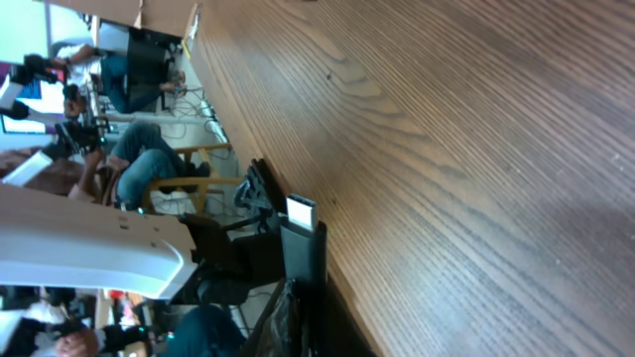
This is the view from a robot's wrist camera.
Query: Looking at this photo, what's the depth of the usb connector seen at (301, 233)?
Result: 8.5cm
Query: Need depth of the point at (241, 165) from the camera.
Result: 57.6cm
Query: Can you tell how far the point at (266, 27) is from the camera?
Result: 49.0cm
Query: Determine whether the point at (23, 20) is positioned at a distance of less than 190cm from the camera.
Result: no
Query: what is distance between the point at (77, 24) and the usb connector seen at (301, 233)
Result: 498.3cm
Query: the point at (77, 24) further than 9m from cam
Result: no
